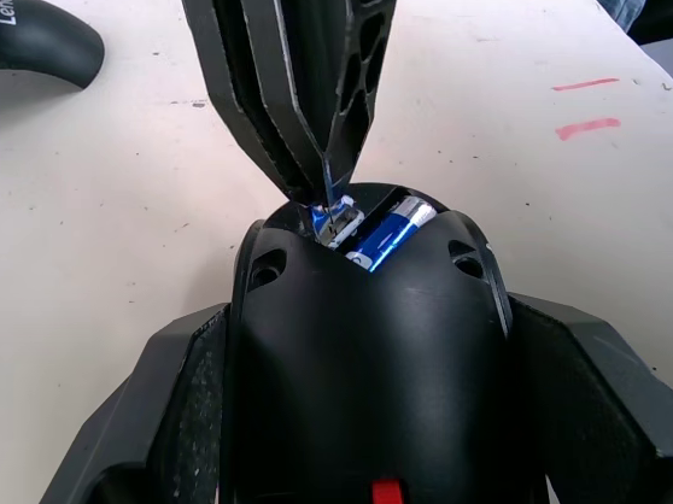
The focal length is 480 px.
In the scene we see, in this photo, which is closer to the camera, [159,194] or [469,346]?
[469,346]

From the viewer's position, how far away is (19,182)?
0.148 m

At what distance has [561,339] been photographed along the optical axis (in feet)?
0.231

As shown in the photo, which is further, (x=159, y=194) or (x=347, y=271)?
(x=159, y=194)

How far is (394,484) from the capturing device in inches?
2.81

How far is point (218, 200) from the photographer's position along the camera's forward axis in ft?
0.455

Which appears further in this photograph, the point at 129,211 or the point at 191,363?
the point at 129,211

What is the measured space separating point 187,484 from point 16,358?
79 millimetres

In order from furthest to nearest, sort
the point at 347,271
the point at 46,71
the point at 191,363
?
the point at 46,71, the point at 347,271, the point at 191,363

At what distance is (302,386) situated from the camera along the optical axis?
0.251ft

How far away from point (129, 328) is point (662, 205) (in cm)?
14.7

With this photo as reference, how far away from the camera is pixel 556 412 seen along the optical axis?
0.232 feet

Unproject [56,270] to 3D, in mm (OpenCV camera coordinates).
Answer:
(-77, 5, 127)

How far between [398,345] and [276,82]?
4.9cm

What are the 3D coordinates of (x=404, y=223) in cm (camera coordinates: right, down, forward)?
(1.4, -0.6, 10.2)

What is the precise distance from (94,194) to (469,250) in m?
0.112

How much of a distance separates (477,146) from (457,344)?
81mm

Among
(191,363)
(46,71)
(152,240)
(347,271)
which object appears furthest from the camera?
(46,71)

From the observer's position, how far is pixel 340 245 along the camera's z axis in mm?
101

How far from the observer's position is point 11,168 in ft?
0.500

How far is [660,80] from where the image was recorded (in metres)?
0.167

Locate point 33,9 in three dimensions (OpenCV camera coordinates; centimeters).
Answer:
(-11.3, -9.0, 17.4)

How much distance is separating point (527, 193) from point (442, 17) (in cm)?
9.4
